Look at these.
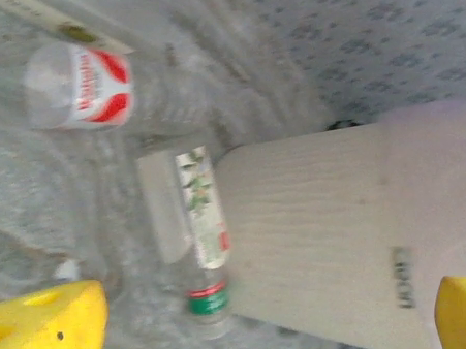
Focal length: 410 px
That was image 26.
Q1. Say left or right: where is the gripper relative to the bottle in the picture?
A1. Right.

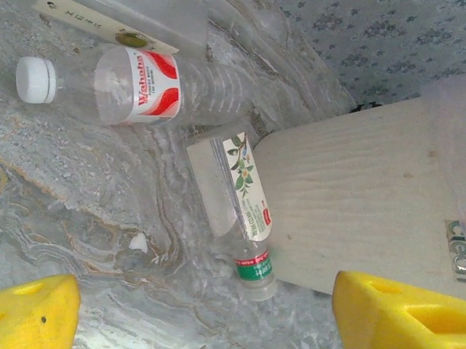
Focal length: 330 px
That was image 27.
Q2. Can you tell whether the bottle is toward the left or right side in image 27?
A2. Left.

